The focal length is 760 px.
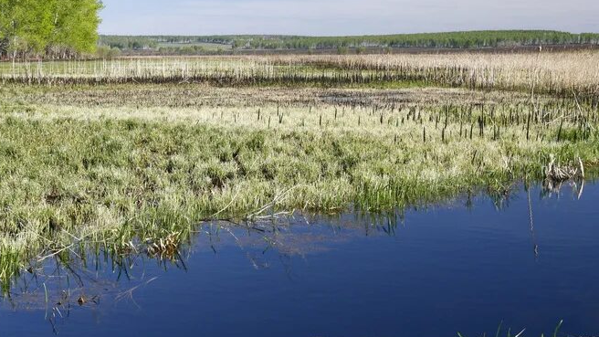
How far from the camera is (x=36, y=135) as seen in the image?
17.0 metres

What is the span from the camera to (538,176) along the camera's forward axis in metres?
15.4

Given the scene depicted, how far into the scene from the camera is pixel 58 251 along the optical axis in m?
9.06

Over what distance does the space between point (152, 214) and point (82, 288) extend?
257cm

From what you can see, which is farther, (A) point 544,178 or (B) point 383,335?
(A) point 544,178

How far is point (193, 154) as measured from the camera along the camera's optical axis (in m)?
15.1

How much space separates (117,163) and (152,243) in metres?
4.78

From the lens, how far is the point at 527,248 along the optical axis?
33.3 ft

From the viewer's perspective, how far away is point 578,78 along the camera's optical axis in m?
32.2

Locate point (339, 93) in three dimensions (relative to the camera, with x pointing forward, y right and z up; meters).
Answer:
(35.72, 1.86, 3.53)

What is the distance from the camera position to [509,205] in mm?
12928

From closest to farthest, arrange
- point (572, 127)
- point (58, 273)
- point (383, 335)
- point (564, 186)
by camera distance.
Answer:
point (383, 335) → point (58, 273) → point (564, 186) → point (572, 127)

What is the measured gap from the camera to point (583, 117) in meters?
21.5

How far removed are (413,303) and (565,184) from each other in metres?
8.32

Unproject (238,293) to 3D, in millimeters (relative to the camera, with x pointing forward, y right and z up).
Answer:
(8125, -654, -1345)

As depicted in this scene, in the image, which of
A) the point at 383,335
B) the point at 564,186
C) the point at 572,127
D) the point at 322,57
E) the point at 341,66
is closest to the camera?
the point at 383,335

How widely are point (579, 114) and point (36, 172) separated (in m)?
16.0

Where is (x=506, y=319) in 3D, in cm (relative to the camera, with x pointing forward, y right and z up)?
(743, 198, -145)

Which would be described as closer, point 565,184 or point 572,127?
point 565,184

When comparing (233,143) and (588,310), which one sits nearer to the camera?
(588,310)

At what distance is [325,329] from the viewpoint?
7094 millimetres

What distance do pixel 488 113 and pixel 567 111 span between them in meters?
2.33

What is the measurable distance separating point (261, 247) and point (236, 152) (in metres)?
5.95
